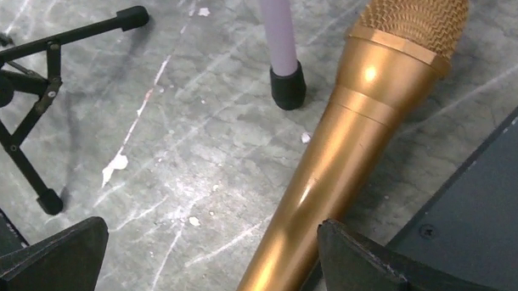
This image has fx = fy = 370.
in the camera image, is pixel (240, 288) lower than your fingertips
yes

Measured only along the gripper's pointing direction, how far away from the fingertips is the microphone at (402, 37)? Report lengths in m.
around 0.060 m

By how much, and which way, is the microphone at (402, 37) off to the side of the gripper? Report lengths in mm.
78 mm right

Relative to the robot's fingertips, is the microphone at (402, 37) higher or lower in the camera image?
higher

